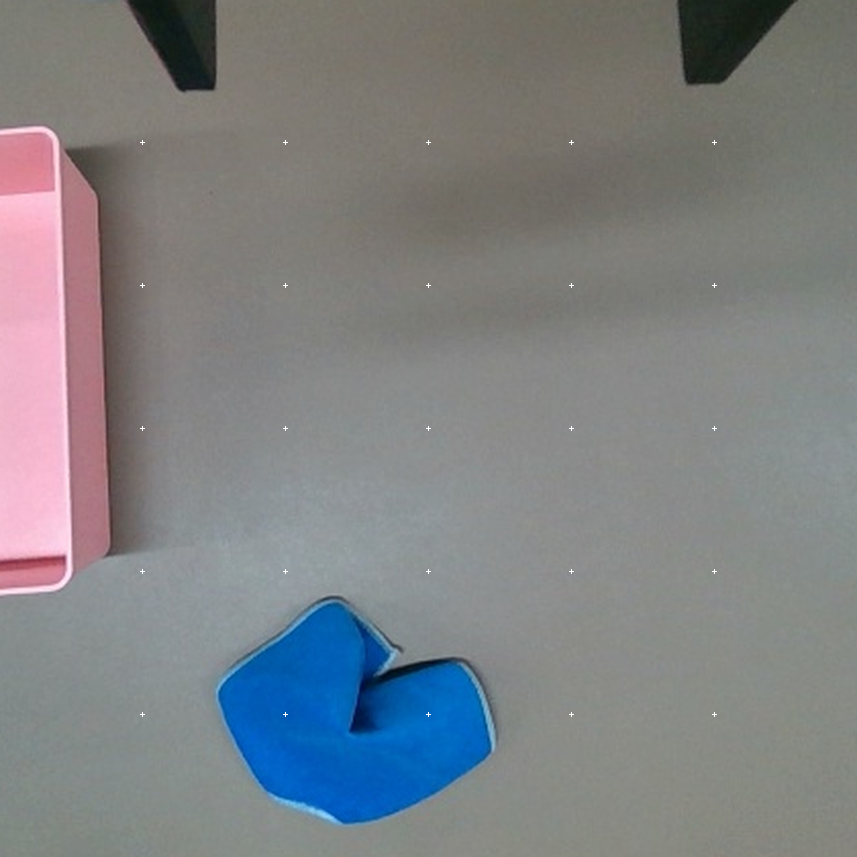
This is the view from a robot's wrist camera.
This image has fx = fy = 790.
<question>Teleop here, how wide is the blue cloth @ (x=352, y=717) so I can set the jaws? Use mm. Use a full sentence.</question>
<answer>The estimated width of the blue cloth @ (x=352, y=717) is 157 millimetres.</answer>
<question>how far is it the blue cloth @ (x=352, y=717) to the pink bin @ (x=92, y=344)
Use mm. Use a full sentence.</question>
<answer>The direct distance between the blue cloth @ (x=352, y=717) and the pink bin @ (x=92, y=344) works out to 340 millimetres.</answer>
